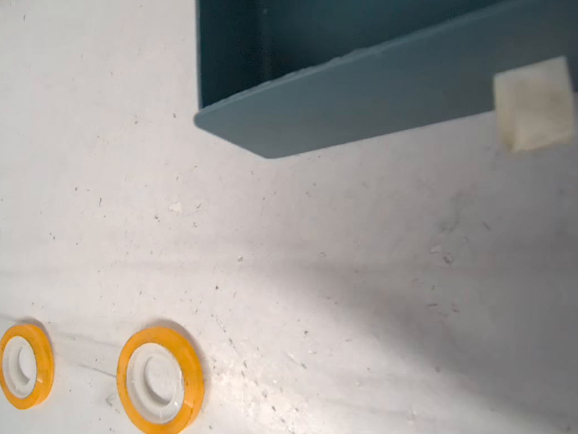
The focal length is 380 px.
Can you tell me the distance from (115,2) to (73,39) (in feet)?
0.13

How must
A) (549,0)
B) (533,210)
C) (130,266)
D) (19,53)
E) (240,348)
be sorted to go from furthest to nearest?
(19,53)
(130,266)
(240,348)
(533,210)
(549,0)

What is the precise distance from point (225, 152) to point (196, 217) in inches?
1.37

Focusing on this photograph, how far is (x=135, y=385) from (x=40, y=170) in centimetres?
15.7

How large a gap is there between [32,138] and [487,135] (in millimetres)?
273

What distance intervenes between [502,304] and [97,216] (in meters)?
0.21

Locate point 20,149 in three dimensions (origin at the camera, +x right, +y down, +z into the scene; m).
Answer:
(-0.201, -0.048, 0.252)

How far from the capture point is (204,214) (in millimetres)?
194

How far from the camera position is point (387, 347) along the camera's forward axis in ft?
0.53

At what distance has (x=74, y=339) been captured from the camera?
21.7cm

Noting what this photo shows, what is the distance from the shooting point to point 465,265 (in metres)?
0.15

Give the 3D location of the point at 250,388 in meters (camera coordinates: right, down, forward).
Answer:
(-0.019, 0.077, 0.177)

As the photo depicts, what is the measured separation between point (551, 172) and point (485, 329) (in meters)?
0.06

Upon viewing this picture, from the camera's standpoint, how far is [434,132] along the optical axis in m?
0.16

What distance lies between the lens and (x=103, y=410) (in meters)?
0.20

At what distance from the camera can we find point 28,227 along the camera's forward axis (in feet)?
0.79

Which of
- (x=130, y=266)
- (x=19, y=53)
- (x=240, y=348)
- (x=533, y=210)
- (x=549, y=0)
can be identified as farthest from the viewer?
(x=19, y=53)

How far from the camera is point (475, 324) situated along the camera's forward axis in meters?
0.15

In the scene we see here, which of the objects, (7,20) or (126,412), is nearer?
(126,412)

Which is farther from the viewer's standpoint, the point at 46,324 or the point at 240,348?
the point at 46,324

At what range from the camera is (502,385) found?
0.15 metres

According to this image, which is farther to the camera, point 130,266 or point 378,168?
point 130,266

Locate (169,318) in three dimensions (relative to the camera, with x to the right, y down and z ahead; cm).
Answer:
(-6.7, 5.2, 19.6)
